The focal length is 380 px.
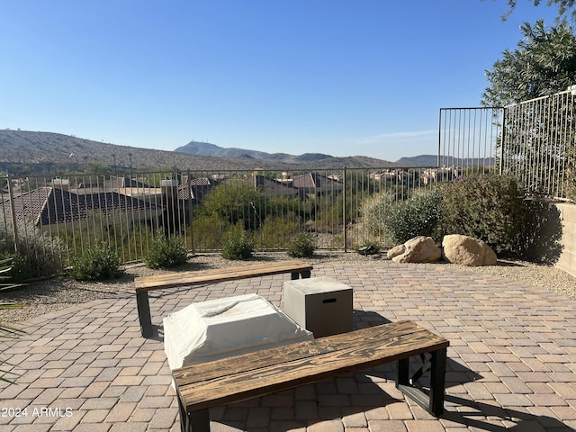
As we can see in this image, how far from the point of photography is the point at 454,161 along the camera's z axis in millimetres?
9141

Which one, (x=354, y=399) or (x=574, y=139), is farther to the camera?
(x=574, y=139)

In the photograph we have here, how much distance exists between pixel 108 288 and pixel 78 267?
34.4 inches

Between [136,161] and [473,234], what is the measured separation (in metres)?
29.1

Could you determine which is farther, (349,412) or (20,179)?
(20,179)

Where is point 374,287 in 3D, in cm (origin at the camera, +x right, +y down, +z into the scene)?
(135, 111, 595)

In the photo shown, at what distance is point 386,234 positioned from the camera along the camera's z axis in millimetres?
8867

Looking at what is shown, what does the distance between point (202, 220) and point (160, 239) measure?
1.63 metres

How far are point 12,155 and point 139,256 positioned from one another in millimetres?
24151

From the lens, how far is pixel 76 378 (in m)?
3.37

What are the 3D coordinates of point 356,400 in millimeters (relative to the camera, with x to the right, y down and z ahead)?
(535, 1430, 2986)

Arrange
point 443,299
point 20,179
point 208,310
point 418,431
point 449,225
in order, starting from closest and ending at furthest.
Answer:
point 418,431
point 208,310
point 443,299
point 20,179
point 449,225

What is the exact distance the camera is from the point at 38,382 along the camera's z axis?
331 cm

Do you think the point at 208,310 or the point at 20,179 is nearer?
the point at 208,310

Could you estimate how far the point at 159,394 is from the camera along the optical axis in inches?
121

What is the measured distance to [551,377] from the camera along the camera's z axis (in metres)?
3.23

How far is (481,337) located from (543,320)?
3.44ft

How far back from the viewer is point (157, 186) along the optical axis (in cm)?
841

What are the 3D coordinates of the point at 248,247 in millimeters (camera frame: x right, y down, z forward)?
(-836, 682, 8203)

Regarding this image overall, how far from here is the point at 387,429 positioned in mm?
2607

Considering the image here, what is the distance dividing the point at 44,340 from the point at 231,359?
2.91 metres

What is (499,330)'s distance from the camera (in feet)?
13.8

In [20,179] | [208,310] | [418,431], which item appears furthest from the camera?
[20,179]
